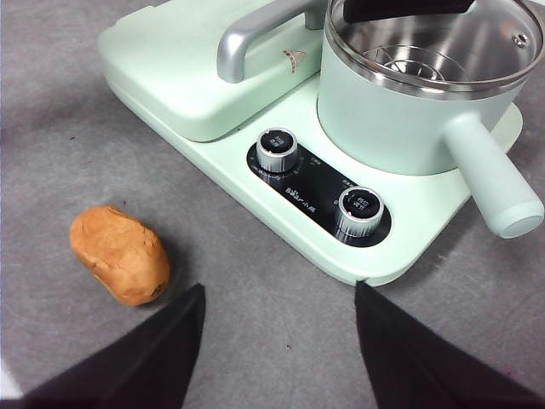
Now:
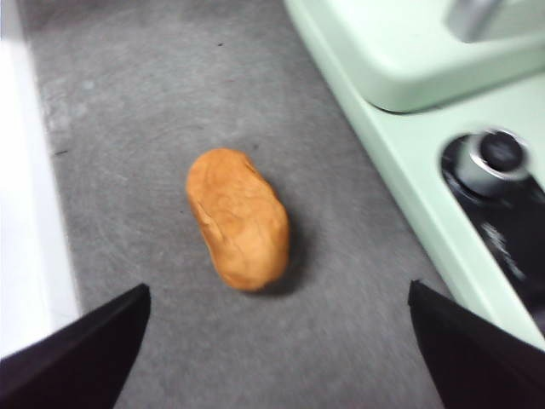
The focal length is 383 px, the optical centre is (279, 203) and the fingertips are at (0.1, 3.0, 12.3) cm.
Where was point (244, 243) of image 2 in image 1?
[126, 264]
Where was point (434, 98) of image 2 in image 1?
[234, 124]
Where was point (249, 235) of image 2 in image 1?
[129, 257]
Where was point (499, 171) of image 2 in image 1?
[280, 153]
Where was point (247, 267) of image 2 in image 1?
[135, 280]
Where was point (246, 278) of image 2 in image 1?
[138, 289]
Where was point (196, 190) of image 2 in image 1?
[78, 243]
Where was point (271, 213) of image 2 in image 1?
[142, 237]
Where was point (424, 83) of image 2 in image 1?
[217, 115]
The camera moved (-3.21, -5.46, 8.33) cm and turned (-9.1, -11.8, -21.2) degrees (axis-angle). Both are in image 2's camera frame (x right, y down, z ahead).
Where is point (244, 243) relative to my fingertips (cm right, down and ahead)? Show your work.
Match in image 1: (126, 264)
Lens distortion: small
With the camera's turn undone = (126, 264) rotated by (9.1, 11.8, 21.2) degrees = (210, 160)
Disparity in y = 160 - 243 = -83 px
Pixels from centre = 160 - 203 = -43 px
Depth = (focal length * move down - pixels from centre * move ahead) / disparity = (383 * (-5.46) - (-43) * 8.33) / (-83) = (-2091.18 - (-358.19)) / (-83) = -1732.99 / (-83) = 20.9 cm
Right of the camera = (x - centre x) * depth / focal length = (244 - 279) * 20.9 / 383 = -1.9 cm
Down from the camera = (y - centre y) * depth / focal length = (243 - 203) * 20.9 / 383 = 2.2 cm
Offset = (right, down, depth) - fingertips = (-1.9, 2.2, 20.9) - (0.1, 3.0, 12.3) = (-2.0, -0.8, 8.6) cm
Between the fingers? no
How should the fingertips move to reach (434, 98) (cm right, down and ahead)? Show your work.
Match in image 1: (234, 124)
Lens distortion: small
With the camera's turn undone = (234, 124) rotated by (9.1, 11.8, 21.2) degrees = (356, 62)
Disparity in x = 356 - 434 = -78 px
Pixels from centre = 356 - 279 = 77 px
Depth = (focal length * move right - pixels from centre * move ahead) / disparity = (383 * (-3.21) - 77 * 8.33) / (-78) = (-1229.43 - 641.41) / (-78) = -1870.84 / (-78) = 24.0 cm
Right of the camera = (x - centre x) * depth / focal length = (434 - 279) * 24.0 / 383 = 9.7 cm
Down from the camera = (y - centre y) * depth / focal length = (98 - 203) * 24.0 / 383 = -6.6 cm
Offset = (right, down, depth) - fingertips = (9.7, -6.6, 24.0) - (0.1, 3.0, 12.3) = (9.6, -9.6, 11.7) cm
Between the fingers? no
